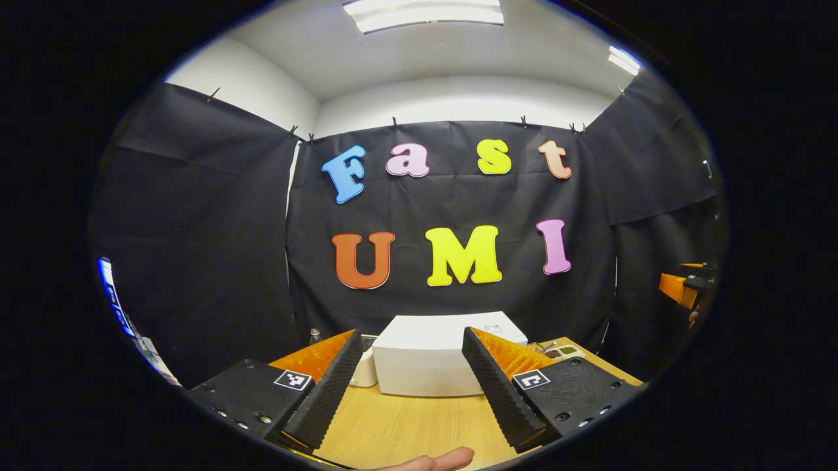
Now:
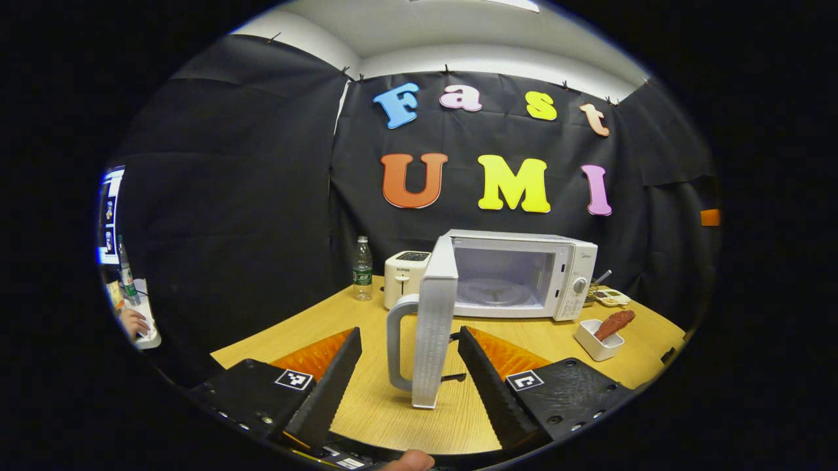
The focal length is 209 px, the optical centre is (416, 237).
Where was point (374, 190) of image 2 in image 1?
[329, 270]
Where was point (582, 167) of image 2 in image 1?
[538, 225]
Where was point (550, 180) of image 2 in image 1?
[501, 247]
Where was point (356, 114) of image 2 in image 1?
[307, 185]
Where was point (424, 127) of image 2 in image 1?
[371, 200]
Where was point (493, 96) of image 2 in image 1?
[442, 153]
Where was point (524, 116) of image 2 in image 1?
[475, 174]
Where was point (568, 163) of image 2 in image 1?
[523, 221]
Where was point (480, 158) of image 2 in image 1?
[428, 233]
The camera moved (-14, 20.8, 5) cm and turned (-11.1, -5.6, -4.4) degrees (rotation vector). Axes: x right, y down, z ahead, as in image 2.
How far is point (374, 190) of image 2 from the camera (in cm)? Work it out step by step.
In image 1: (329, 270)
Lens distortion: too large to triangulate
Depth: about 91.6 cm
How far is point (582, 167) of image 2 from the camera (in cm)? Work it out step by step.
In image 1: (538, 225)
Lens distortion: too large to triangulate
Depth: about 72.0 cm
